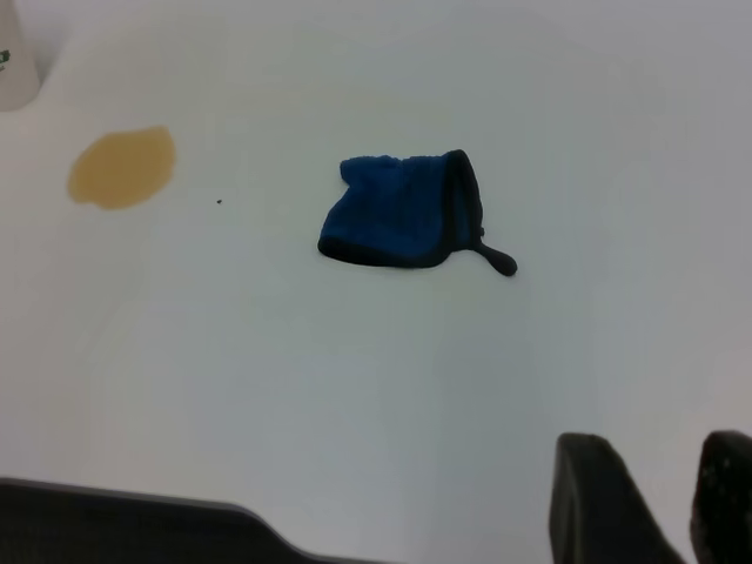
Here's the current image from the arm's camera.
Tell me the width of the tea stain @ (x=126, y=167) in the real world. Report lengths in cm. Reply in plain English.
To grasp the tea stain @ (x=126, y=167), the gripper must open about 8.7 cm.
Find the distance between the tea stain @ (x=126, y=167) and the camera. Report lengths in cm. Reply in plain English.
The z-distance from the camera to the tea stain @ (x=126, y=167) is 61.3 cm.
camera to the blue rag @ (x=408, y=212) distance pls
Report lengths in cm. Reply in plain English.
The estimated depth of the blue rag @ (x=408, y=212) from the camera is 58.0 cm.
